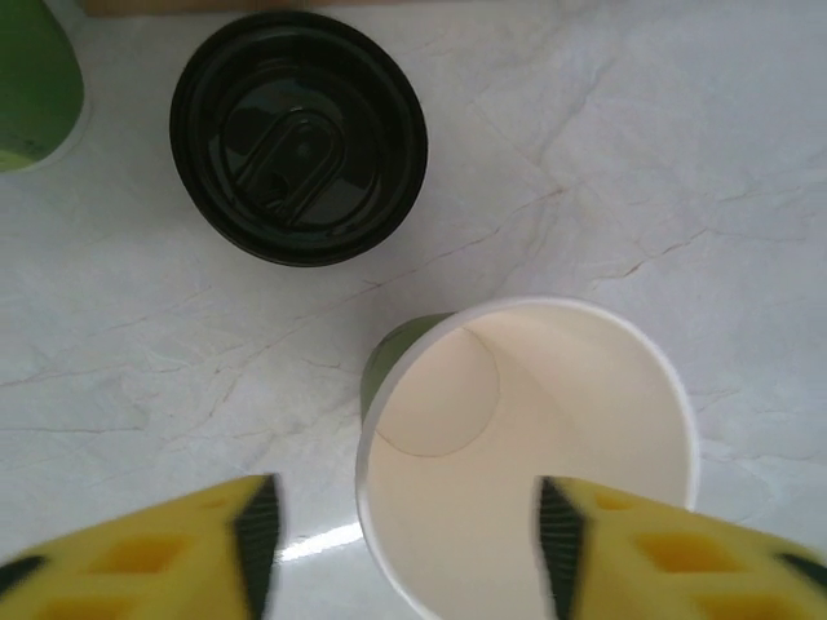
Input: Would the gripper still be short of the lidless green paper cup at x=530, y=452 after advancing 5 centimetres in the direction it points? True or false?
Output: True.
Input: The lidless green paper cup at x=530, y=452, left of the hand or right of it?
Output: Right.
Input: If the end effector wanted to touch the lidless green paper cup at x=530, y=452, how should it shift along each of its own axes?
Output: Right by 5.0 centimetres, down by 7.1 centimetres and forward by 9.3 centimetres.
